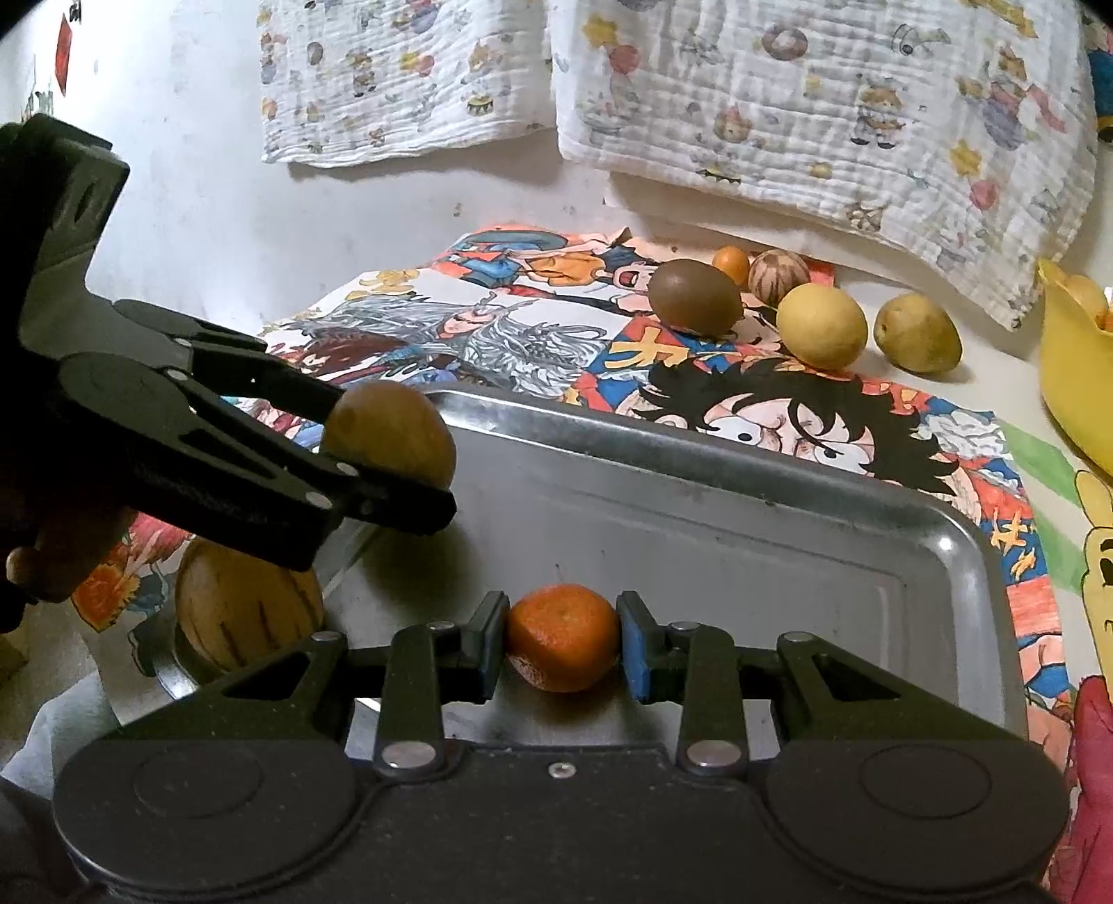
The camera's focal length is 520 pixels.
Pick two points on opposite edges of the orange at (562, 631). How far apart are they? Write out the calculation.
Real span ≈ 3.2 cm
Opposite edges: (562, 584), (562, 694)
Span in the image = 694 − 584 = 110 px
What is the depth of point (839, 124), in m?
0.29
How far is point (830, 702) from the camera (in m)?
0.06
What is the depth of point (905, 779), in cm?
4.4
